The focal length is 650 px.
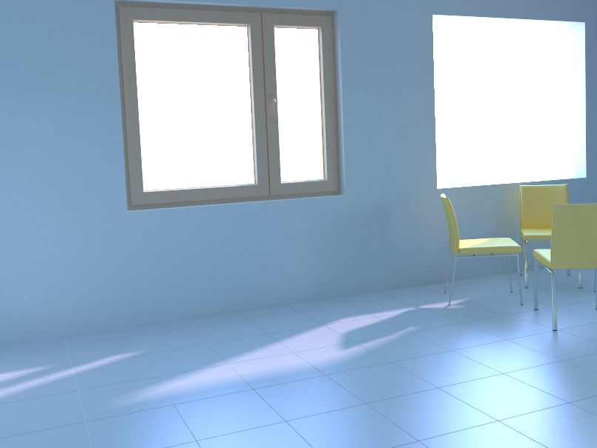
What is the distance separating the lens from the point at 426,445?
2310mm

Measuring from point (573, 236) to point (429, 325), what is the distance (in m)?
0.94

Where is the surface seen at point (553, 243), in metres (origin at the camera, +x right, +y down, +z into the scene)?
(1.39, 0.10, 3.57)

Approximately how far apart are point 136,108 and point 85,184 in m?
0.56

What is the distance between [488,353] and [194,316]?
1.85m

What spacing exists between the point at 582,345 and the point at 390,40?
240 cm

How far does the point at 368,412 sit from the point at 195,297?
1849 mm

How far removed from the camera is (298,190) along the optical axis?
4.45 m

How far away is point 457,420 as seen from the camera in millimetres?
2501

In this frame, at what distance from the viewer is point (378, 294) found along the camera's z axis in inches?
182

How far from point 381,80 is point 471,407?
2610 mm

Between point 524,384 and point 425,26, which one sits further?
point 425,26

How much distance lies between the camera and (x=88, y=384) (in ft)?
10.1

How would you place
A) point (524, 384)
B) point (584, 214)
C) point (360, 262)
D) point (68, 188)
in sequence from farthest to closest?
point (360, 262)
point (68, 188)
point (584, 214)
point (524, 384)

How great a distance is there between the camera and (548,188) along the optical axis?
4933 millimetres

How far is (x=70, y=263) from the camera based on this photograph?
3867 mm

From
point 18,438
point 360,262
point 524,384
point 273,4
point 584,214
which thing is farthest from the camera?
point 360,262

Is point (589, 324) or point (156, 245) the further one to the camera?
point (156, 245)

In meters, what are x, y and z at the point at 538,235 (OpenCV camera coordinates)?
(1.68, 0.08, 4.57)

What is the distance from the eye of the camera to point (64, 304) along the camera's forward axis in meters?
3.88

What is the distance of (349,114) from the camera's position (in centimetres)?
449

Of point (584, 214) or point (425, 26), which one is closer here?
point (584, 214)

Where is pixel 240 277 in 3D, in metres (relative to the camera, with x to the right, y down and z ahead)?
(-0.38, 0.35, 4.29)
